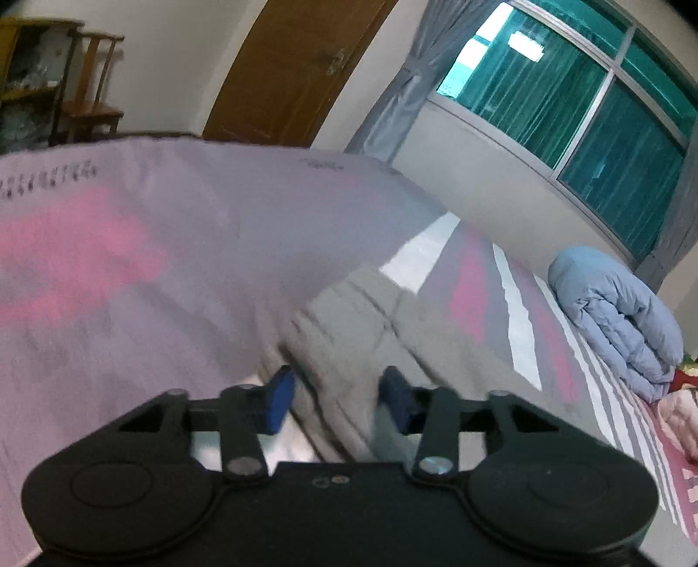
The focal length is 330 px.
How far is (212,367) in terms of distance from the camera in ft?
0.52

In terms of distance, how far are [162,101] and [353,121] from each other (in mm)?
1140

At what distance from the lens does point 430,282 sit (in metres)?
0.41

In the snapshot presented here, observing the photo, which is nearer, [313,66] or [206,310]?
[206,310]

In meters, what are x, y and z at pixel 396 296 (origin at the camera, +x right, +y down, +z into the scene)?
(0.038, 0.000, 0.232)

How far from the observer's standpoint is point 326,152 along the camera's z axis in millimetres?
786

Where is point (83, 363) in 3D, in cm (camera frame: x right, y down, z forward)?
(-12.3, 3.1, 11.6)

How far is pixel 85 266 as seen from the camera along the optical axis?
0.507ft

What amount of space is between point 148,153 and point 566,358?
0.70 m

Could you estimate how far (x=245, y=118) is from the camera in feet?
5.57

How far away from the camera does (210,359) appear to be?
0.16m

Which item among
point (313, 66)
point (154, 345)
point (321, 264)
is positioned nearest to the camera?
point (154, 345)

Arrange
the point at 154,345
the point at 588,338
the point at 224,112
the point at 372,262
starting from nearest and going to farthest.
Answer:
the point at 154,345
the point at 372,262
the point at 588,338
the point at 224,112

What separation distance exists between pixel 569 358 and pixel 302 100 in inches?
68.58

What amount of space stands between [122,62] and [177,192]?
1.61 metres

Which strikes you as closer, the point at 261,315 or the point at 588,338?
the point at 261,315

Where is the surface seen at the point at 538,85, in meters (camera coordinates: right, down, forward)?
(1.037, -1.126, 1.221)

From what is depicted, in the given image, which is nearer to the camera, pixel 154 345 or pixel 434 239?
pixel 154 345

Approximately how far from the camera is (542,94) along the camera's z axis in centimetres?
123.0

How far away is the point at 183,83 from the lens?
57.48 inches

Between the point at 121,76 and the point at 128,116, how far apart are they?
0.879 feet

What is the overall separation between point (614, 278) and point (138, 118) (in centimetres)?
227.5

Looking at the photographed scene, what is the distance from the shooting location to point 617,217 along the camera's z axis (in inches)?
50.76
